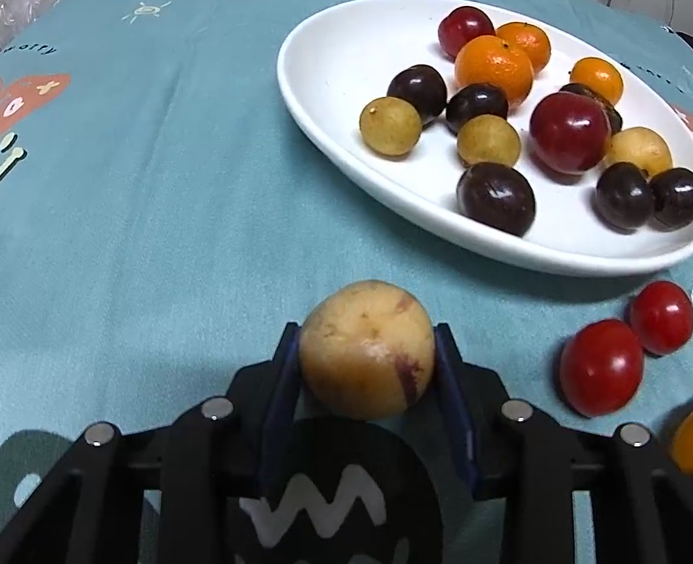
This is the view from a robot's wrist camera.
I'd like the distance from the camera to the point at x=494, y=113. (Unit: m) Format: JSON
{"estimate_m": 0.166}
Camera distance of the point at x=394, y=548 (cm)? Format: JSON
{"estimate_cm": 9.4}
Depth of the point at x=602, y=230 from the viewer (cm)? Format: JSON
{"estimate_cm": 15.8}
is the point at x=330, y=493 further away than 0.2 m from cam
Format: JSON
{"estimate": false}
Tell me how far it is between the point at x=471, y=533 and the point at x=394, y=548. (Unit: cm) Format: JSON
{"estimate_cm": 2.2}
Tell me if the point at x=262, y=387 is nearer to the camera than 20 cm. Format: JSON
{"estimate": true}
